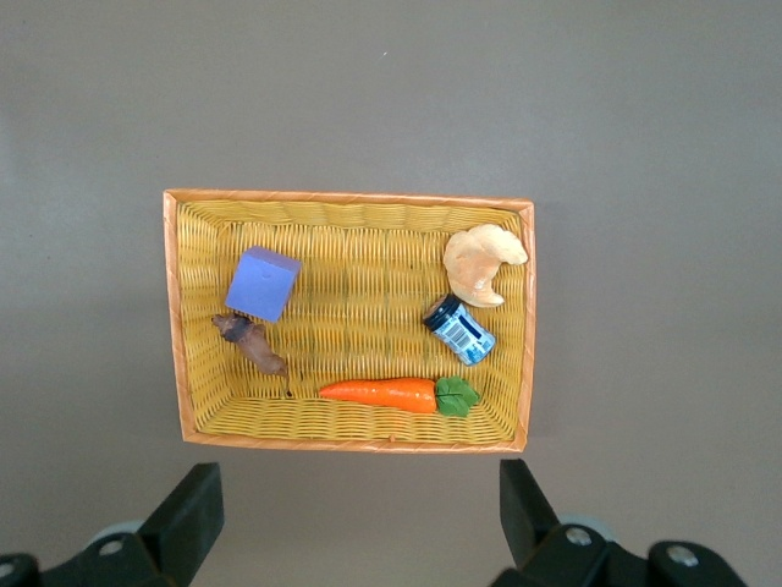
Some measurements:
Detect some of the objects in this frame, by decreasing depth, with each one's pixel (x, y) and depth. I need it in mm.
1. yellow wicker basket: [372, 268], 569 mm
2. orange toy carrot: [417, 395], 562 mm
3. blue jar: [447, 318], 536 mm
4. brown toy mouse: [251, 338], 526 mm
5. croissant: [472, 258], 517 mm
6. blue block: [262, 285], 510 mm

